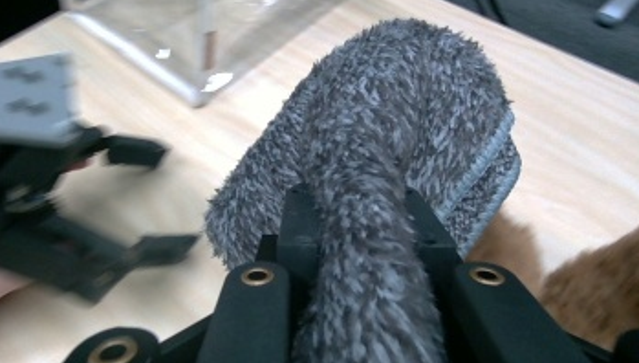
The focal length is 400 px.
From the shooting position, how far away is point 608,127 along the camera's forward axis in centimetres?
32.7

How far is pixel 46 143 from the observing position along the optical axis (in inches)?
6.67

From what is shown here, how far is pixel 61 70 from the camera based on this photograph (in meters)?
0.186

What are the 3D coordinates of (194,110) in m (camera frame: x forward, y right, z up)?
(0.335, -0.105, 0.060)

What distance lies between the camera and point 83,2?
41.4 centimetres

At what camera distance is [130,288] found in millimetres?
254

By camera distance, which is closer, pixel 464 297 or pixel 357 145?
pixel 464 297

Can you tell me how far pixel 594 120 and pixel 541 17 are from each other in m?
1.335

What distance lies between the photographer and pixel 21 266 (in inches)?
7.41

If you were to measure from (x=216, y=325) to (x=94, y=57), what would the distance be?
0.391m

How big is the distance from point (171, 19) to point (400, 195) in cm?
39.3

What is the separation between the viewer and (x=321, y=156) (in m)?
0.096

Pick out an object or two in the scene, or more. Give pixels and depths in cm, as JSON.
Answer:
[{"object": "grey fuzzy cloth", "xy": [394, 121], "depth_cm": 10.6}]

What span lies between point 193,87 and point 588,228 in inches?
12.77

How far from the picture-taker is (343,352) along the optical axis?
0.201 ft

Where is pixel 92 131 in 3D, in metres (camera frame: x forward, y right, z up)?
(0.264, -0.152, 0.034)

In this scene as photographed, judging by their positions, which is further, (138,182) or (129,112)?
(129,112)

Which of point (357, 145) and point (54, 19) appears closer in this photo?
point (357, 145)
